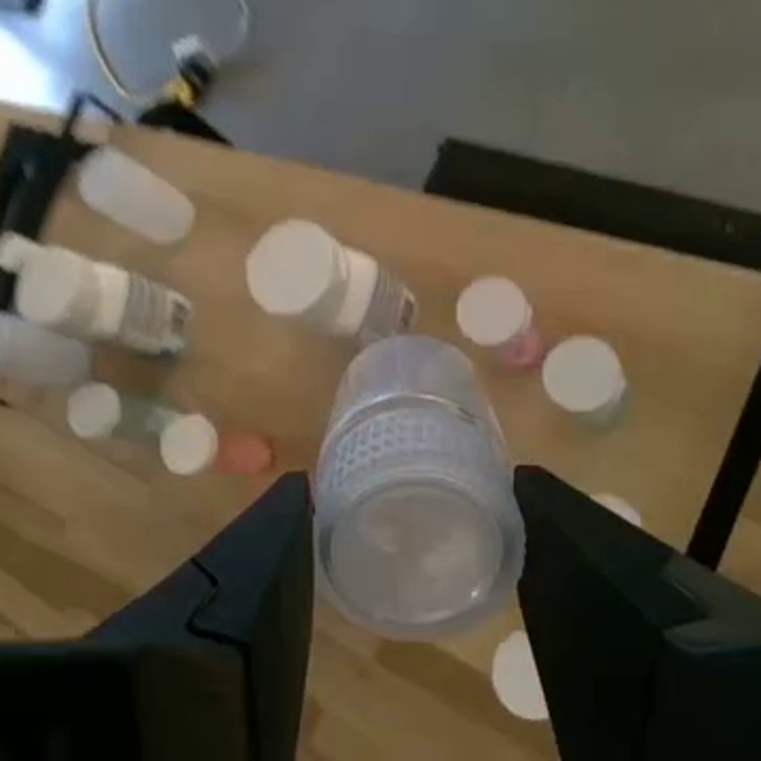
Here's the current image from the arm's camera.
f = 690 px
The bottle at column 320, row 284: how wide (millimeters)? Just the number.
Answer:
33
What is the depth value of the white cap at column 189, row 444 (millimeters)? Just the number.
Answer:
301
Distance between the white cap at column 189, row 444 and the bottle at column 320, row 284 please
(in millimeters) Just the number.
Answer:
96
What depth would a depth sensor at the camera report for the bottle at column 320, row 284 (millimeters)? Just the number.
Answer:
263
